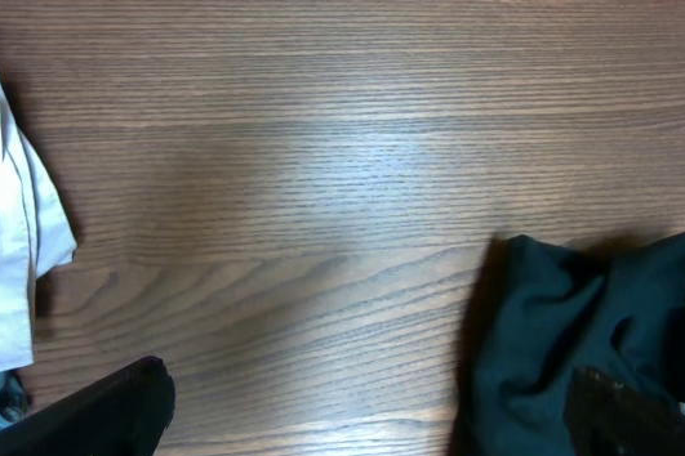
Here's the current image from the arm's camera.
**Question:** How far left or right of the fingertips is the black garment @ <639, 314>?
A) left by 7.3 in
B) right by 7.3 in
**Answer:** B)

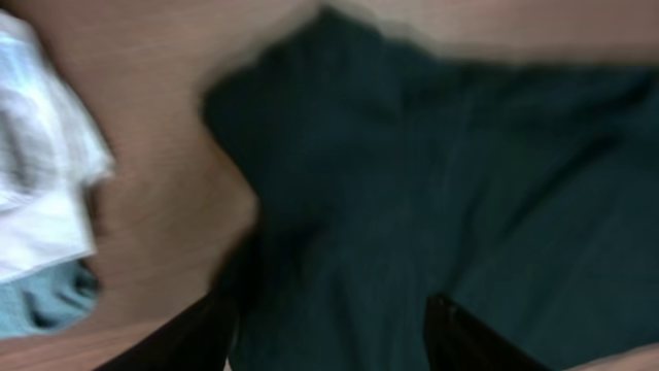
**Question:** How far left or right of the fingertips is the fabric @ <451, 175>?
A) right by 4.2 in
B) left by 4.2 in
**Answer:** A)

